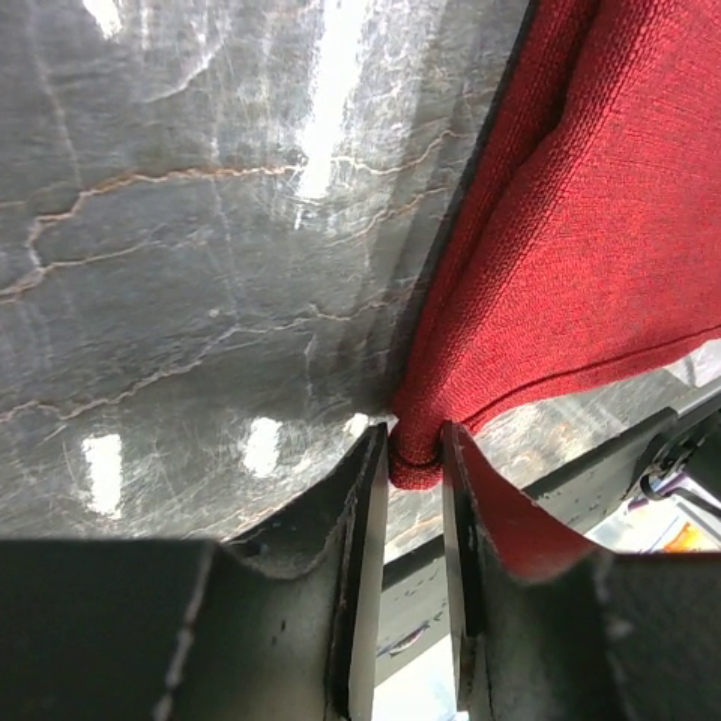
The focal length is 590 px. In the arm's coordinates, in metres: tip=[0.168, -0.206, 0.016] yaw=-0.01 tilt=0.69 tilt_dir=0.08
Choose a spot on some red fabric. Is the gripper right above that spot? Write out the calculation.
Red fabric: at (670, 134)
Spot straight below the gripper: (412, 435)
Error right in the picture ~ 0.095 m
Error up in the picture ~ 0.048 m
Picture right, in the arm's axes = (cos(yaw), sin(yaw)) = (cos(-0.01), sin(-0.01)) = (1.000, -0.010)
Picture up, in the arm's axes = (-sin(yaw), cos(yaw)) = (0.010, 1.000)
Move = error right * picture right + error up * picture up = 0.095 * (1.000, -0.010) + 0.048 * (0.010, 1.000) = (0.095, 0.047) m
Target = tip + move = (0.168, -0.206) + (0.095, 0.047) = (0.263, -0.159) m
Distance to move = sqrt(0.095**2 + 0.047**2) = 0.106 m
Lined up (within 0.02 m)? 0.106 >= 0.02, so no
